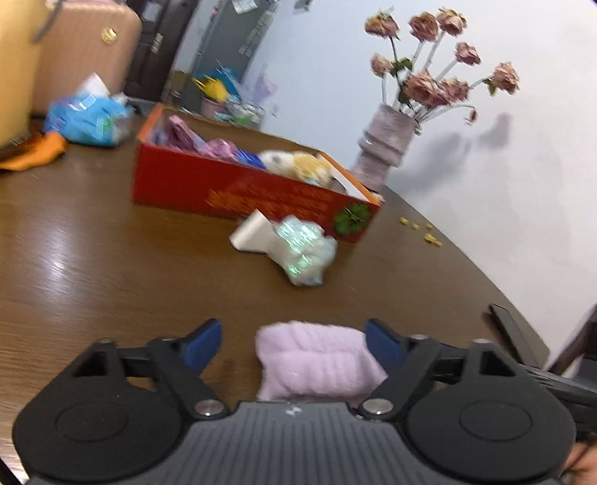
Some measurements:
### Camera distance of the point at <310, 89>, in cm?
155.7 centimeters

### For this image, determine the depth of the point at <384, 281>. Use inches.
14.6 inches

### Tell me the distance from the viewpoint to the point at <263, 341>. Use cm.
18.2 centimeters

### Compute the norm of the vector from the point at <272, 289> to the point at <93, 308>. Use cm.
15.7 centimeters

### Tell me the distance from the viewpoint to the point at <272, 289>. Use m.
0.264 meters

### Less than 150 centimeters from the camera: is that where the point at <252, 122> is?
no

